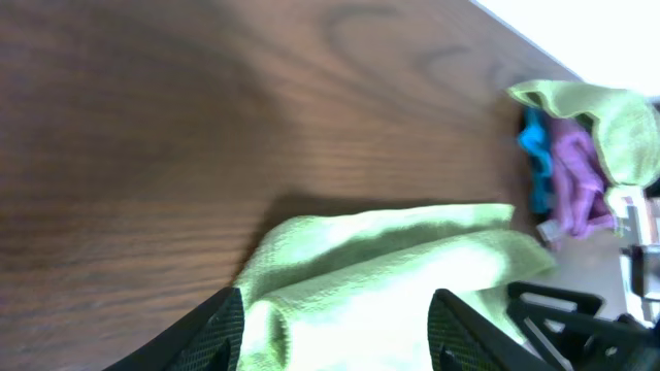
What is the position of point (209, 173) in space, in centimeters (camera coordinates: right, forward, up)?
(-5.9, 16.1, 0.6)

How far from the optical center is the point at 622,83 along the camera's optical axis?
741mm

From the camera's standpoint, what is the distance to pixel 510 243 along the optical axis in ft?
0.998

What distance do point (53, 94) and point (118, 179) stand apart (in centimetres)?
3.8

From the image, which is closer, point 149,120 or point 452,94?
point 149,120

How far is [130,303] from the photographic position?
0.442ft

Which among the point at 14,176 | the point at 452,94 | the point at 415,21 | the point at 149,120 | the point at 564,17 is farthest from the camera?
the point at 564,17

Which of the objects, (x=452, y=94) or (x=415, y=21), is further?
(x=452, y=94)

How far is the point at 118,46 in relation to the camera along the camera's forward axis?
5.53 inches

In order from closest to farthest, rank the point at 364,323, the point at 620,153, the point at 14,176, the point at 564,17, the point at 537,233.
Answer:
the point at 14,176 → the point at 364,323 → the point at 620,153 → the point at 537,233 → the point at 564,17

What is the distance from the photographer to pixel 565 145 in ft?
1.285

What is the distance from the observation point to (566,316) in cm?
23.0

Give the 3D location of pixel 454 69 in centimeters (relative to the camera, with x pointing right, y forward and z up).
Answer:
(12.0, 32.8, 11.5)

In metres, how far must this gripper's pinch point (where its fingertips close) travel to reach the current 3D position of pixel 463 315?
0.037

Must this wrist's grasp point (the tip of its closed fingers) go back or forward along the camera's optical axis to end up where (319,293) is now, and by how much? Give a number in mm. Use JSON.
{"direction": "forward", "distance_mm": 65}

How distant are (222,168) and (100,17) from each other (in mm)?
79

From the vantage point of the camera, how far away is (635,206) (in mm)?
890

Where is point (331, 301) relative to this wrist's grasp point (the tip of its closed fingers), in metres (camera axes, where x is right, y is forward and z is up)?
(0.001, 0.065, -0.022)

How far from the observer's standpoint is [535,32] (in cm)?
48.3

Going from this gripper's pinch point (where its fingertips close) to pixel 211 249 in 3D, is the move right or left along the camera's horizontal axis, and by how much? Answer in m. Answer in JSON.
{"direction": "left", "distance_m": 0.056}

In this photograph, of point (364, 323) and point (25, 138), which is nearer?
point (25, 138)

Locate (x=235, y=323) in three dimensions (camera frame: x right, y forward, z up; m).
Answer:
(-0.026, 0.091, -0.037)

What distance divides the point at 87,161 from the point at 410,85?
231mm

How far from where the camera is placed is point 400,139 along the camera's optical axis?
261 mm

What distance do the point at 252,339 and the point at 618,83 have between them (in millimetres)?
937

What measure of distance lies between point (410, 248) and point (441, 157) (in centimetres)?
11.0

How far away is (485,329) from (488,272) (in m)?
0.226
